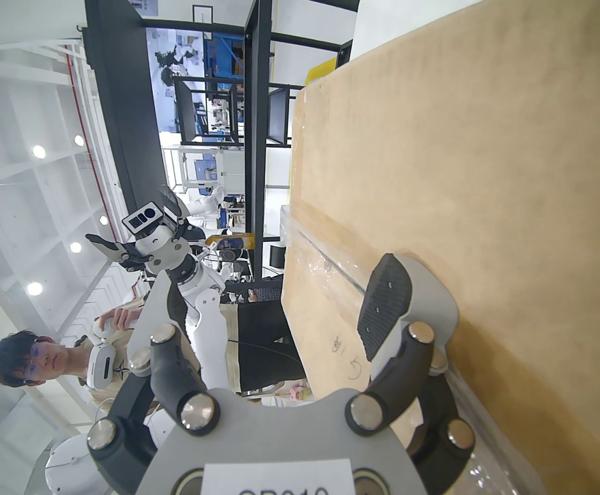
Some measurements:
<question>Depth estimate for the point at x=223, y=336, please. Measure in centimeters.</question>
<answer>46.2 cm.</answer>
<question>What's the depth to the point at x=308, y=230, in centimeters?</question>
<answer>20.4 cm.</answer>
<question>Distance of the point at x=309, y=313 from the lens, in centimeters?</question>
<answer>21.9 cm.</answer>
<question>Report the point-to-point distance between the point at x=223, y=336 and the point at x=68, y=102. Measure in centimeters.</question>
<answer>572.0 cm.</answer>
<question>Distance from camera: which is greater, the point at x=68, y=102 or the point at x=138, y=85?</question>
<answer>The point at x=68, y=102.</answer>
<question>Need depth of the point at x=426, y=391 from the camera. Measure in centimeters.</question>
<answer>7.4 cm.</answer>
<question>Camera distance of the point at x=504, y=88, in centimeters?</question>
<answer>6.2 cm.</answer>
